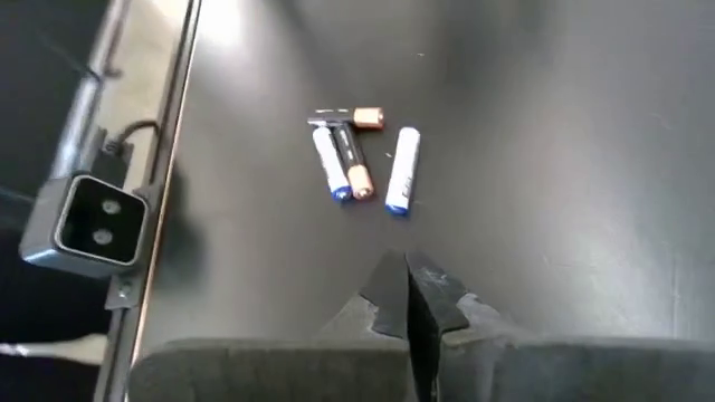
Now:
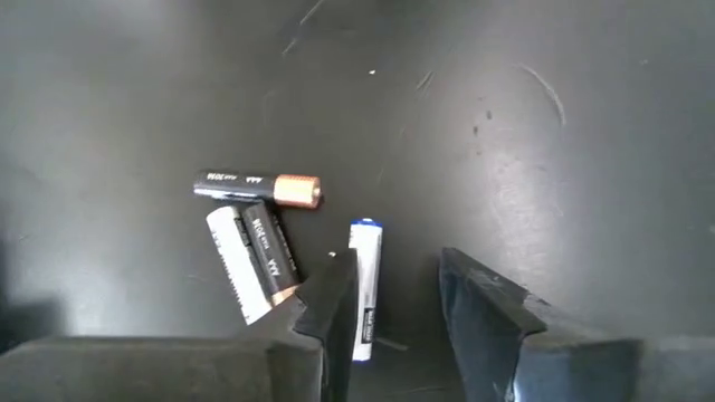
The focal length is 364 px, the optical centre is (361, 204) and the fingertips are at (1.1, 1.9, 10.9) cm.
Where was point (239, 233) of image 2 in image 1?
[331, 142]
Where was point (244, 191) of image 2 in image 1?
[337, 119]
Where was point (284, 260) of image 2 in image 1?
[357, 153]
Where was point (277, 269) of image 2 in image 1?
[352, 155]
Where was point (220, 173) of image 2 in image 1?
[323, 109]
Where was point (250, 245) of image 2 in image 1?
[337, 146]
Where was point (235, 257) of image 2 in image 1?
[328, 155]
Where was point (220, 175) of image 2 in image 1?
[323, 110]
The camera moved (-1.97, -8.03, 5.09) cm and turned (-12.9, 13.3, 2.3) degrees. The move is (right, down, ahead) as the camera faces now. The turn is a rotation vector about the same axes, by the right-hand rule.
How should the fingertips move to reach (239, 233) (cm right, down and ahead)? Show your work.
In image 1: (331, 142)
Lens distortion: small
With the camera's turn undone = (331, 142) rotated by (12.9, -13.3, -2.3) degrees = (232, 50)
Parallax in y = 50 - 233 = -183 px
Pixels from centre = 50 - 204 = -154 px
Depth = (focal length * move down - pixels from centre * move ahead) / parallax = (364 * (-8.03) - (-154) * 5.09) / (-183) = (-2922.92 - (-783.86)) / (-183) = -2139.06 / (-183) = 11.7 cm
Right of the camera = (x - centre x) * depth / focal length = (239 - 361) * 11.7 / 364 = -3.9 cm
Down from the camera = (y - centre y) * depth / focal length = (233 - 204) * 11.7 / 364 = 0.9 cm
Offset = (right, down, depth) - fingertips = (-3.9, 0.9, 11.7) - (1.1, 1.9, 10.9) = (-5.0, -1.0, 0.8) cm
Between the fingers? maybe
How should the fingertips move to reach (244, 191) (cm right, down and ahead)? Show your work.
In image 1: (337, 119)
Lens distortion: small
With the camera's turn undone = (337, 119) rotated by (12.9, -13.3, -2.3) degrees = (237, 22)
Parallax in y = 22 - 191 = -169 px
Pixels from centre = 22 - 204 = -182 px
Depth = (focal length * move down - pixels from centre * move ahead) / parallax = (364 * (-8.03) - (-182) * 5.09) / (-169) = (-2922.92 - (-926.38)) / (-169) = -1996.54 / (-169) = 11.8 cm
Right of the camera = (x - centre x) * depth / focal length = (244 - 361) * 11.8 / 364 = -3.8 cm
Down from the camera = (y - centre y) * depth / focal length = (191 - 204) * 11.8 / 364 = -0.4 cm
Offset = (right, down, depth) - fingertips = (-3.8, -0.4, 11.8) - (1.1, 1.9, 10.9) = (-4.9, -2.3, 0.9) cm
Between the fingers? no
